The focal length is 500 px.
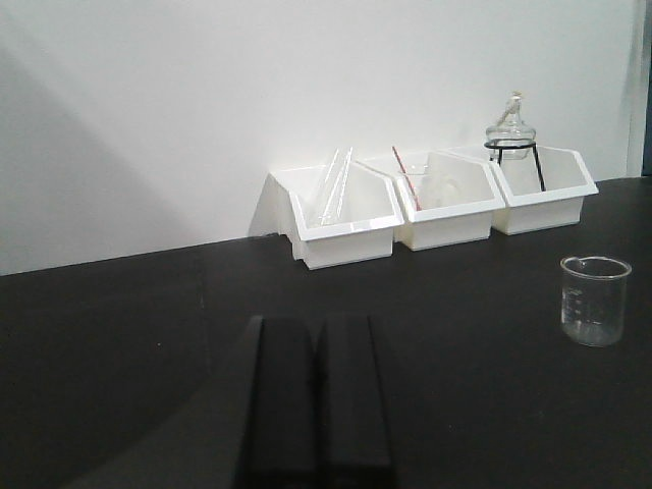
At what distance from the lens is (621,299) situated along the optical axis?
45.2cm

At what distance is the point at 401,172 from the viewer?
0.911 m

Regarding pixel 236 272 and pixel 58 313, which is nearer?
pixel 58 313

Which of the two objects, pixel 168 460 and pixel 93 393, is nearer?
pixel 168 460

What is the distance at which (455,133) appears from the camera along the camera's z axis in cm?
94.2

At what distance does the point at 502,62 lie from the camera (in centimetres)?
92.7

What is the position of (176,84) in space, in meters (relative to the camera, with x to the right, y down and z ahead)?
(-0.217, -0.218, 0.796)

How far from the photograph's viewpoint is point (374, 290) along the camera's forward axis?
2.051 ft

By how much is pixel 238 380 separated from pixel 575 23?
1065 millimetres

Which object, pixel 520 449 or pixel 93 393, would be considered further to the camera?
pixel 93 393

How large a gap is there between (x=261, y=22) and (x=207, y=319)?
19.04 inches

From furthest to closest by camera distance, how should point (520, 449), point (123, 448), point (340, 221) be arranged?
point (340, 221)
point (123, 448)
point (520, 449)

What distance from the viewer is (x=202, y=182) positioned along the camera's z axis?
84.6cm

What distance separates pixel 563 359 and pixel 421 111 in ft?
1.845

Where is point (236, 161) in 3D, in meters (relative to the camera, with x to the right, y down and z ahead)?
(-0.131, -0.103, 0.851)

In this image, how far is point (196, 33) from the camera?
78.4cm

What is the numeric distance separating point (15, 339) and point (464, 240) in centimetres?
60.6

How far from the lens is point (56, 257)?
0.816 metres

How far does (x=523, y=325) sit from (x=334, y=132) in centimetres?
48.4

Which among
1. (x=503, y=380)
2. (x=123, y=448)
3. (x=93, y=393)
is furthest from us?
(x=93, y=393)

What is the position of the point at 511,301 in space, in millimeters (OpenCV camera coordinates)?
(222, 89, 568)

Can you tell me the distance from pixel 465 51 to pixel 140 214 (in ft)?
2.078

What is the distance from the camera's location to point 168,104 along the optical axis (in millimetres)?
801
